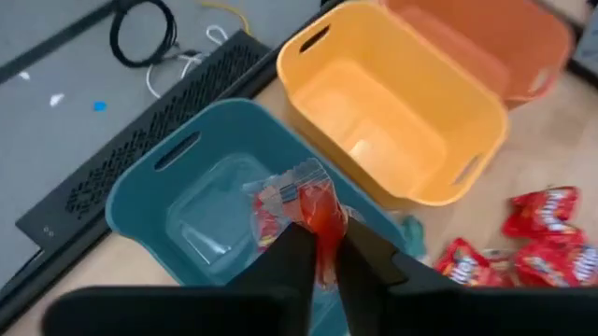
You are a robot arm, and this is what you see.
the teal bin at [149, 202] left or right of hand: Left.
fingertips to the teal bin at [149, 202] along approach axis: 13 cm.
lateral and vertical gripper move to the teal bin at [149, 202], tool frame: Left: 14 cm, down: 5 cm.
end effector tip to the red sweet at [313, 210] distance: 2 cm.
